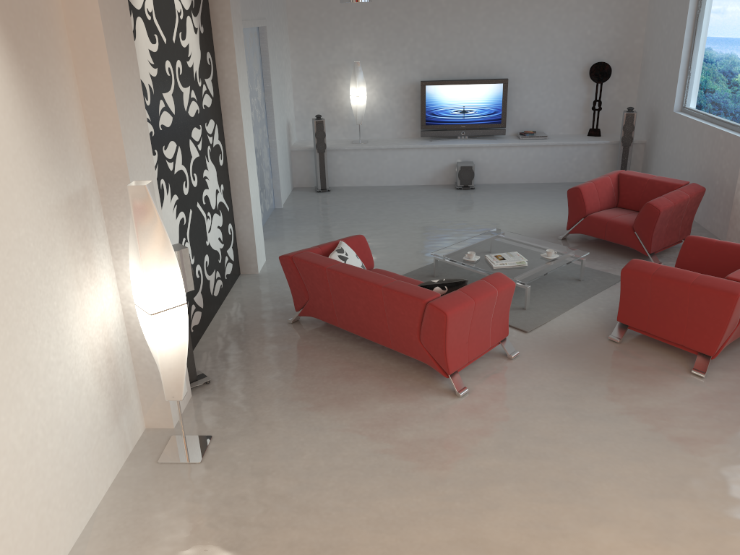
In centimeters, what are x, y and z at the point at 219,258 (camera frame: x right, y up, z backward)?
(-146, 19, -621)

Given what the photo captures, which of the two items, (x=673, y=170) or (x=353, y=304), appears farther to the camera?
(x=673, y=170)

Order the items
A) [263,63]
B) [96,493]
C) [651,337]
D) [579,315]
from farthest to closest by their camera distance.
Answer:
1. [263,63]
2. [579,315]
3. [651,337]
4. [96,493]

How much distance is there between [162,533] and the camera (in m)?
3.51

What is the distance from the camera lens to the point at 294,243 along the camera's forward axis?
786 cm

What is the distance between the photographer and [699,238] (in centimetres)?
561

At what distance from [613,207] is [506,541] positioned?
5.24 meters

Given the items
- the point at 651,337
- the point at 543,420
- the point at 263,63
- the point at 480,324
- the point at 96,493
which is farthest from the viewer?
the point at 263,63

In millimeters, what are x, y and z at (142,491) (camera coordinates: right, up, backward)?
(-1360, -1278, -3836)

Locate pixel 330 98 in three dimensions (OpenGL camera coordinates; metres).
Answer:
(-0.64, 2.91, -10.43)

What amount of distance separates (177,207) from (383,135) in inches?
239

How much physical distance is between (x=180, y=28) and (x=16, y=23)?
235 cm

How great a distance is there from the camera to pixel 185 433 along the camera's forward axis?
4.35 m

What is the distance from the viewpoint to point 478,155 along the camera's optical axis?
1007cm

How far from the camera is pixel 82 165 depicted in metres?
3.58

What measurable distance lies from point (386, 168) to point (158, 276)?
6984 millimetres

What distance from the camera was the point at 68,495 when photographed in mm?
3405

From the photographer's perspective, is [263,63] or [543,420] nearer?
[543,420]

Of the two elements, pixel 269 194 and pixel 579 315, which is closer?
pixel 579 315

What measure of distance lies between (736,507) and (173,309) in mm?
3366

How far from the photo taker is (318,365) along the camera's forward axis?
5.13 metres

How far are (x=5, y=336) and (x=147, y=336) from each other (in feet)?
3.24

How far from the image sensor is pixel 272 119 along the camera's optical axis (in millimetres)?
8839
